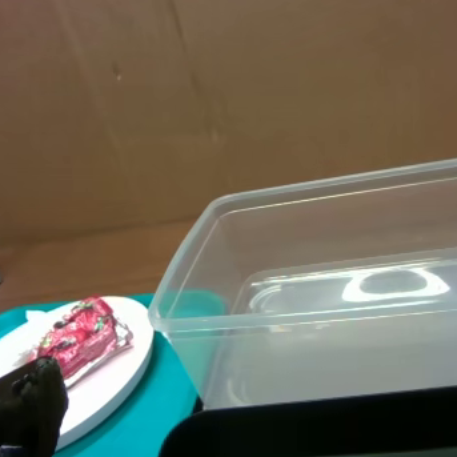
- Gripper-view vertical move to the teal tray at (127, 439): down
- the teal tray at (127, 439) lateral side: left
- the plate at (105, 385) L/R: left
